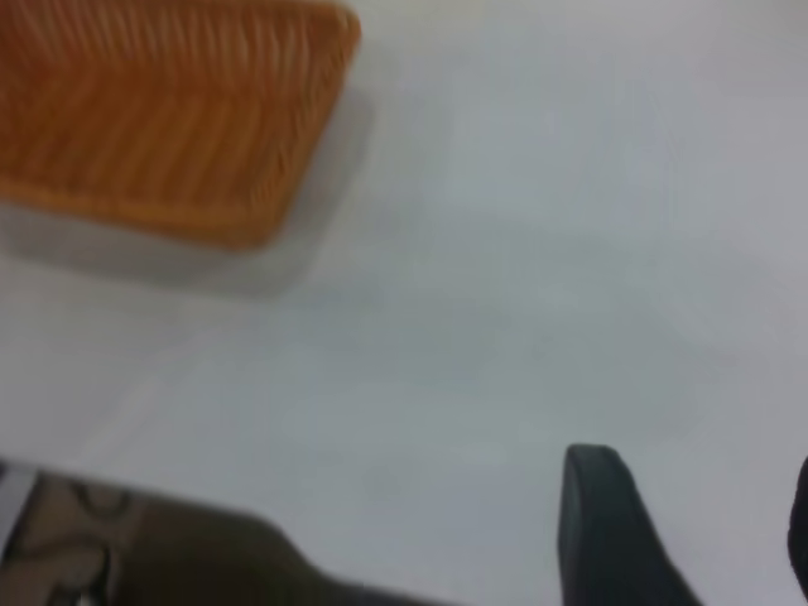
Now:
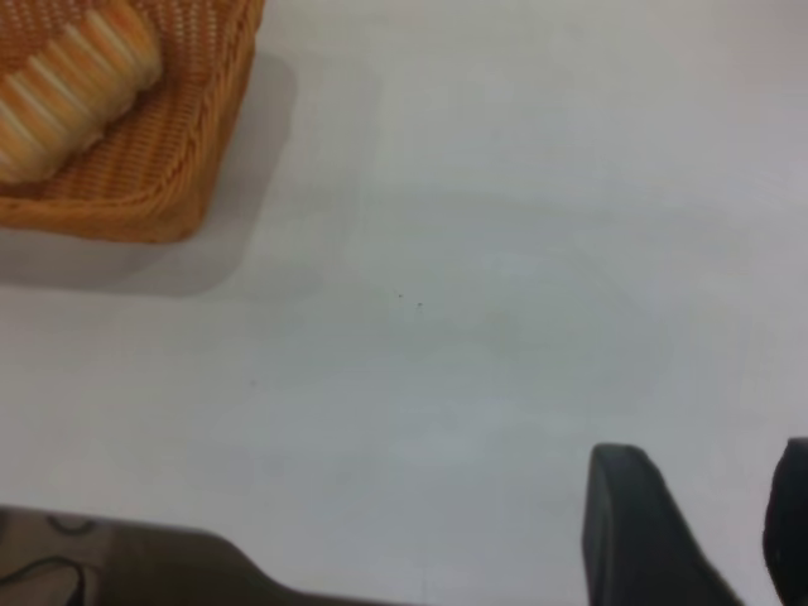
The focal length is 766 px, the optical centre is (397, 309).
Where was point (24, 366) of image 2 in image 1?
[103, 348]
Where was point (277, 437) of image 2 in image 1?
[324, 439]
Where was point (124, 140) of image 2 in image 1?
[214, 153]
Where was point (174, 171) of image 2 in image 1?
[262, 186]
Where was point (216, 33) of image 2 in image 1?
[309, 64]
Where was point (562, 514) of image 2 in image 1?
hidden
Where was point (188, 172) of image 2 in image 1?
[274, 188]
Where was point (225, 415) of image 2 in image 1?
[279, 414]
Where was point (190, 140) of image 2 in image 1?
[278, 160]
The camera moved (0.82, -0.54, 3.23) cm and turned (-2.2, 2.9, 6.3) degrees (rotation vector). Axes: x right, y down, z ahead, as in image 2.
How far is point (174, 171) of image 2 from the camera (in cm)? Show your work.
Same point in image 1: (262, 186)
Lens distortion: small
Corrected for the turn = (262, 186) rotated by (2.2, -2.9, -6.3) degrees = (206, 172)
Parallax in x = 206 − 174 = 32 px
Pixels from centre = 206 − 397 = -191 px
Depth = (focal length × move right − pixels from centre × move ahead) / parallax = (766 × 0.82 − (-191) × 3.23) / 32 = (628.12 − (-616.93)) / 32 = 1245.05 / 32 = 38.9 cm
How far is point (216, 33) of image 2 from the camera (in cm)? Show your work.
Same point in image 1: (309, 64)
Lens distortion: small
Corrected for the turn = (309, 64) rotated by (2.2, -2.9, -6.3) degrees = (239, 43)
Parallax in x = 239 − 216 = 23 px
Pixels from centre = 239 − 397 = -158 px
Depth = (focal length × move right − pixels from centre × move ahead) / parallax = (766 × 0.82 − (-158) × 3.23) / 23 = (628.12 − (-510.34)) / 23 = 1138.46 / 23 = 49.5 cm
